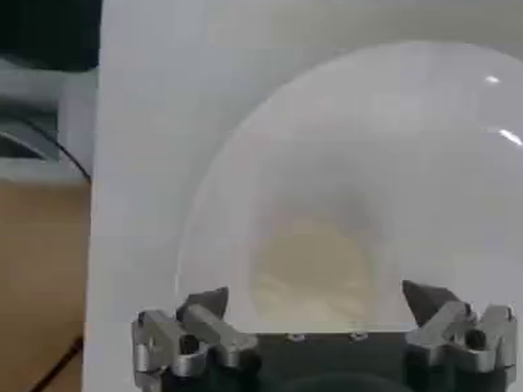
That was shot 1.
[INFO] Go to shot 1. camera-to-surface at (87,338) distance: 30.7 centimetres
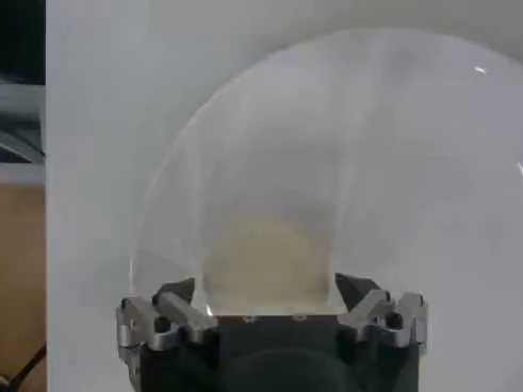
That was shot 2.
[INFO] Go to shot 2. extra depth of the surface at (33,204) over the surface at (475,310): 80.0 centimetres
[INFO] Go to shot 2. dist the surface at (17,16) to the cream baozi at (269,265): 72.9 centimetres
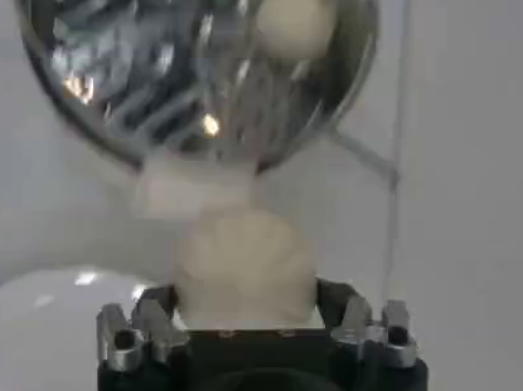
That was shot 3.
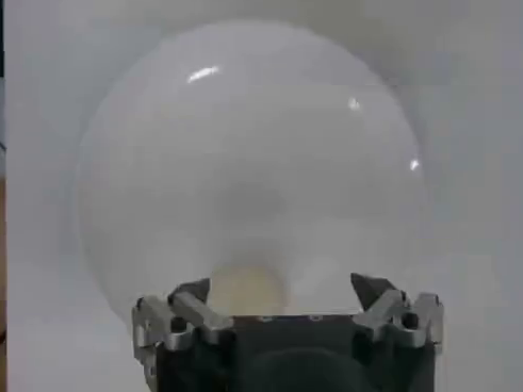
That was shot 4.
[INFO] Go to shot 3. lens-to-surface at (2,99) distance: 45.8 centimetres
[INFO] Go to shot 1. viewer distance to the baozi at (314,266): 28.8 centimetres
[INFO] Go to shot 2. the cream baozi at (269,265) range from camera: 23.6 centimetres
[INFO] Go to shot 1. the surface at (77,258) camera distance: 116.7 centimetres
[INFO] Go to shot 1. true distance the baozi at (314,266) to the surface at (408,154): 9.7 centimetres
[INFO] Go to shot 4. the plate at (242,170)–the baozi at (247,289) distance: 11.0 centimetres
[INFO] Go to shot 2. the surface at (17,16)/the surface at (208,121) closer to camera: the surface at (208,121)
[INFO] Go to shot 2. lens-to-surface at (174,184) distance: 21.9 centimetres
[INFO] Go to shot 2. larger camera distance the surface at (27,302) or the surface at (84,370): the surface at (27,302)
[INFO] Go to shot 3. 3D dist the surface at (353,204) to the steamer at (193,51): 31.0 centimetres
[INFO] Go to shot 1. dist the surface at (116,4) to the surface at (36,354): 113.8 centimetres
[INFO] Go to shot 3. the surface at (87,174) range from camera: 47.6 centimetres
